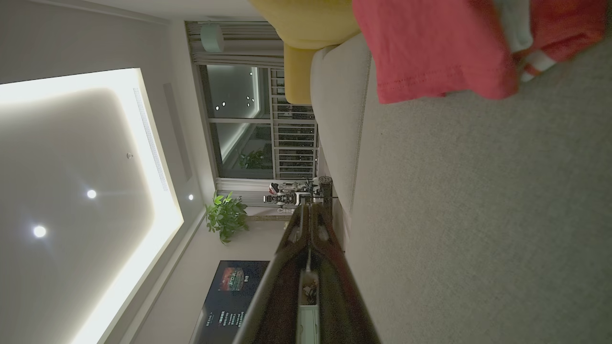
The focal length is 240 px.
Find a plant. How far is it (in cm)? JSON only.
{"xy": [226, 211], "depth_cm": 392.4}
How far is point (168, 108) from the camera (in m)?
3.285
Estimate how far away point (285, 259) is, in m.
0.072
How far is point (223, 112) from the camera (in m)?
3.985
